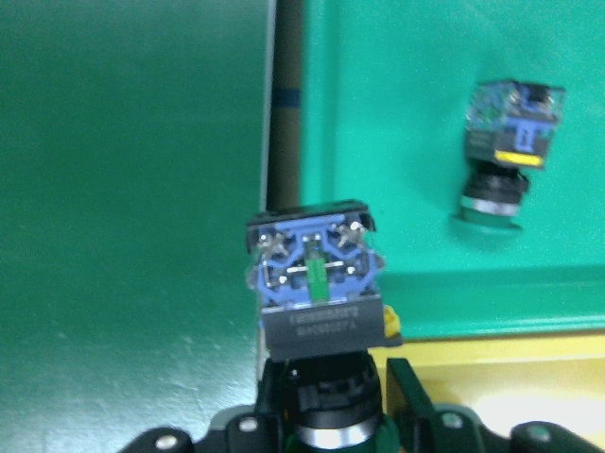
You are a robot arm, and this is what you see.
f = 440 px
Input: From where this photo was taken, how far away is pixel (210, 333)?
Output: 18.3 cm
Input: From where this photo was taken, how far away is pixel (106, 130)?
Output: 15.9 cm
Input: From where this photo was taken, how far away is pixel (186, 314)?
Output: 18.0 cm
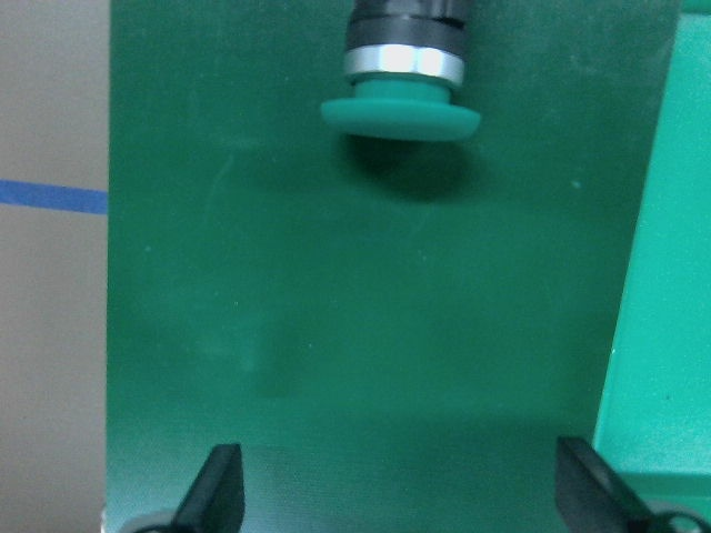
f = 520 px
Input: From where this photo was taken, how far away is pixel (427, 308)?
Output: 15.0 cm
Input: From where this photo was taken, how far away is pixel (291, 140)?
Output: 14.1 cm
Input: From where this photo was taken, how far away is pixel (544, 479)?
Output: 16.0 cm
